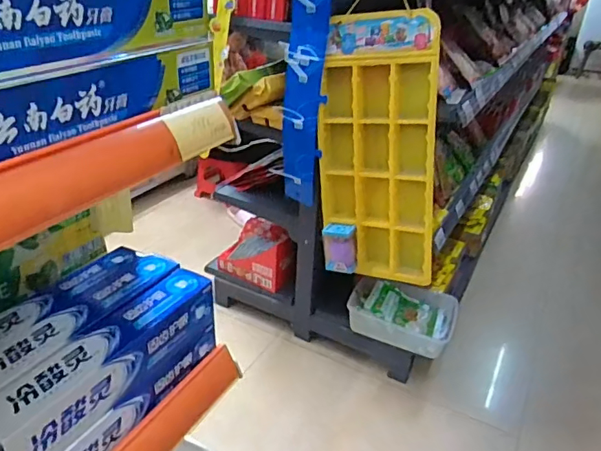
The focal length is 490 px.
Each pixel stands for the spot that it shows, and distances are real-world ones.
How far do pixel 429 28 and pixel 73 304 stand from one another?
0.79 meters

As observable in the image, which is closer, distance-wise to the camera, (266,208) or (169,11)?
(169,11)

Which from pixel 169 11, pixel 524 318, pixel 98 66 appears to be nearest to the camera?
pixel 98 66

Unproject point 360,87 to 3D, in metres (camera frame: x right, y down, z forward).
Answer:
(0.135, -0.313, 1.104)

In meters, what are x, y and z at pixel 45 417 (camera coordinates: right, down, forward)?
(-0.192, 0.144, 0.365)

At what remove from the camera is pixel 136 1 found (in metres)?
0.32

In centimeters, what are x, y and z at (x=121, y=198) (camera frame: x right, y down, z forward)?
(-21.1, -3.1, 56.8)

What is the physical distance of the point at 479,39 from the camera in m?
1.27

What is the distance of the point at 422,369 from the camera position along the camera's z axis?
1593 mm

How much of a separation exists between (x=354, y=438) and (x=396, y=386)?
1.039ft

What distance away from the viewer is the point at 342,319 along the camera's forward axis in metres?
1.66

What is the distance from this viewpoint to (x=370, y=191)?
4.185ft

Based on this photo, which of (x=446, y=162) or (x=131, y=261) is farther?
(x=446, y=162)

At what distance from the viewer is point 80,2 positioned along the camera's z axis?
11.20 inches

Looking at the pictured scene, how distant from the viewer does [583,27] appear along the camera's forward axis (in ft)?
6.36

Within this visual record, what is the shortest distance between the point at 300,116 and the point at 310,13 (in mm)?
262

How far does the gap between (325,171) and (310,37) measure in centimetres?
36.3

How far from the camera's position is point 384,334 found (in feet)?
5.11

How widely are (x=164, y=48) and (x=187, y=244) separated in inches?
91.90

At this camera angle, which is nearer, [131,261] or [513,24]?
[131,261]

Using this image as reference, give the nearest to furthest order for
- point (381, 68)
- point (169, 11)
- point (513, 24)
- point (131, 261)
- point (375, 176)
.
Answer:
1. point (169, 11)
2. point (131, 261)
3. point (381, 68)
4. point (375, 176)
5. point (513, 24)

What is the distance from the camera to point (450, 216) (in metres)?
1.46

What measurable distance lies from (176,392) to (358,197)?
2.910ft
